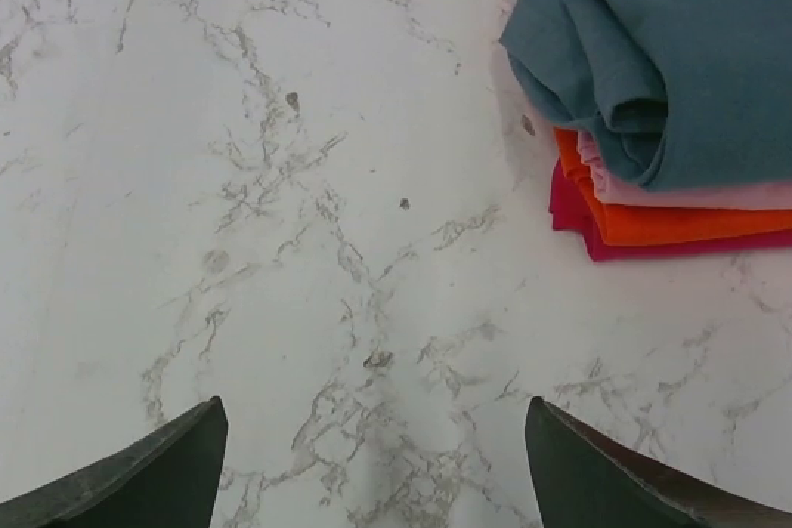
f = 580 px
[request] Forward gap along the gripper's pointing direction between gripper tips and the cloth at (717, 83)? A rough figure will do. Answer in a sentence.
[reply] Counting only the direction the gripper points, the cloth at (717, 83) is ahead of the jaw tips by 0.10 m.
[request] Relative to where the hand is now, is the cloth at (717, 83) left or right? Answer in a sentence.
[reply] In this image, the cloth at (717, 83) sits on the gripper's right.
